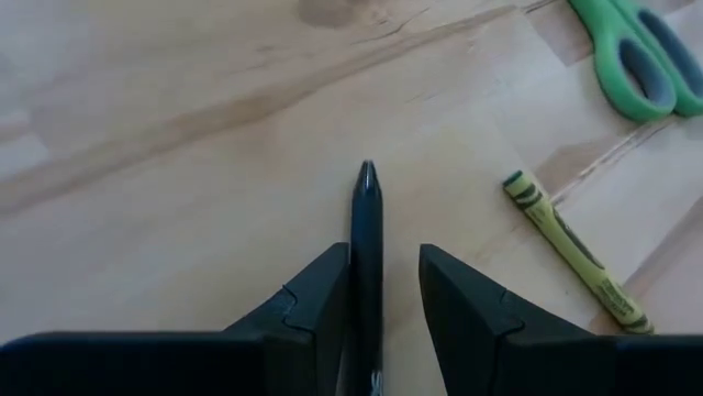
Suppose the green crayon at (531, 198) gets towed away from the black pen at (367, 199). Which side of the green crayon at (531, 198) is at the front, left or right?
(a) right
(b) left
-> (a)
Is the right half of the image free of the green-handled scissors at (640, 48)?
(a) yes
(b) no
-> (b)
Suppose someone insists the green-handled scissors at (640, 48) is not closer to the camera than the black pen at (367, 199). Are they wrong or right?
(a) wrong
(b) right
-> (b)
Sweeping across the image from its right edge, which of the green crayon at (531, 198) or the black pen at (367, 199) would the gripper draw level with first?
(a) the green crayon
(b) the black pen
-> (a)
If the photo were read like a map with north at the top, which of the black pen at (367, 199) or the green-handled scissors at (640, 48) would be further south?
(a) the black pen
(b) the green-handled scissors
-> (a)
